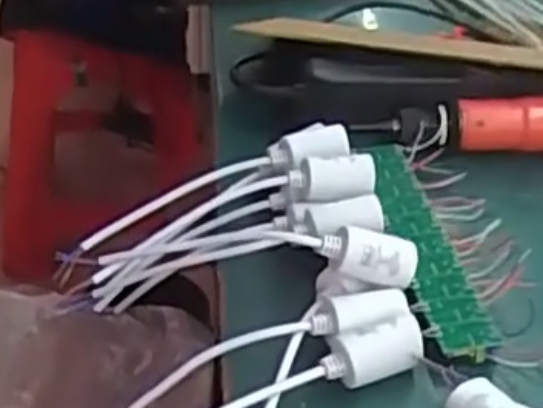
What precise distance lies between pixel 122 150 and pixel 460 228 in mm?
1532

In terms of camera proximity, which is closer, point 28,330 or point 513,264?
point 513,264

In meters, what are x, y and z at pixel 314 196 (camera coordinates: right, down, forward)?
(0.028, -0.005, 0.598)

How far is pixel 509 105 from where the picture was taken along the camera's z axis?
702 millimetres

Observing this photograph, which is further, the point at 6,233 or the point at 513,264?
the point at 6,233

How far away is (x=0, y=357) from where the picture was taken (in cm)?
89.3

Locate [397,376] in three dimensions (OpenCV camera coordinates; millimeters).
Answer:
(69, 94, 514)

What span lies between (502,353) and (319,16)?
0.52 m

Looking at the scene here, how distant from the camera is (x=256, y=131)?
79.4 centimetres

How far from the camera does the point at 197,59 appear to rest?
111.8 cm

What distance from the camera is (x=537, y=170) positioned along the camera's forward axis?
0.72 meters

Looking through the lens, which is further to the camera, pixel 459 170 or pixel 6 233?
pixel 6 233

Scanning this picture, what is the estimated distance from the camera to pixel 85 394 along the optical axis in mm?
903

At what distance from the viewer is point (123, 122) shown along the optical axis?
2000 mm

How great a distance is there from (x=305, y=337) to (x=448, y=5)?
1.848 feet

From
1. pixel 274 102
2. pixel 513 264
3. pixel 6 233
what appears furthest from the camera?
pixel 6 233

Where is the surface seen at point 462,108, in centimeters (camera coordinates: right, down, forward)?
(14.3, -7.2, 69.7)

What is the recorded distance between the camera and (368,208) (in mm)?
583

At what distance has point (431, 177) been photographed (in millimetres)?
682

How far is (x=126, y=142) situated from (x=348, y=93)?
1.38m

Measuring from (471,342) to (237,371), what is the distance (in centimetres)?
13.1

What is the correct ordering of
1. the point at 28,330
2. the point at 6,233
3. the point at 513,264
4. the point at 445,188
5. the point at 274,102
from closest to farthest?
the point at 513,264 < the point at 445,188 < the point at 274,102 < the point at 28,330 < the point at 6,233

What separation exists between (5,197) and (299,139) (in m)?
1.33
